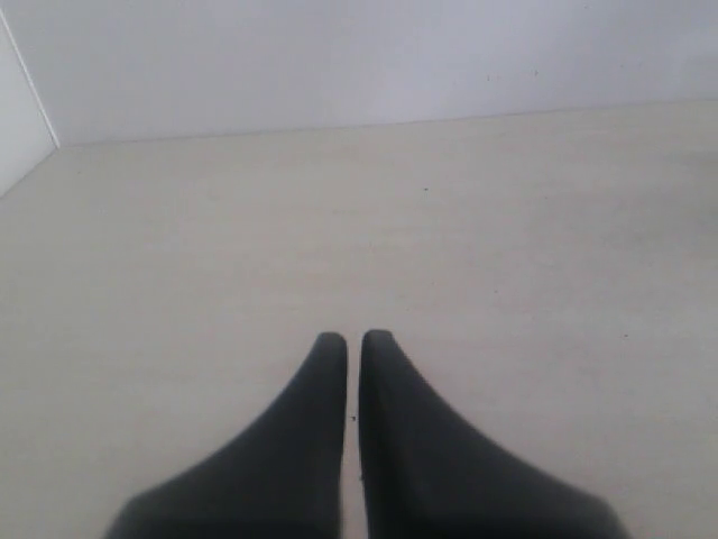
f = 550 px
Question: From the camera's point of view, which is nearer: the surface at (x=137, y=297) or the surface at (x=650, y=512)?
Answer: the surface at (x=650, y=512)

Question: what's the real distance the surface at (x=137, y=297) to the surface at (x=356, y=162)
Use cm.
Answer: around 27.1cm

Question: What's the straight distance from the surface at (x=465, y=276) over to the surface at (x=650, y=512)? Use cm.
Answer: around 19.5cm

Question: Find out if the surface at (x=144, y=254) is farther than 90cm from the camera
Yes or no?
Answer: no

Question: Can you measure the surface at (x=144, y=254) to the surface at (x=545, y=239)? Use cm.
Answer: around 34.2cm

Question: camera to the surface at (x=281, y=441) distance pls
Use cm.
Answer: around 7.2cm

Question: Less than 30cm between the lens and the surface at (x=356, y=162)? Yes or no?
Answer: no

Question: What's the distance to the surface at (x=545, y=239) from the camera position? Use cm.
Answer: around 44.6cm

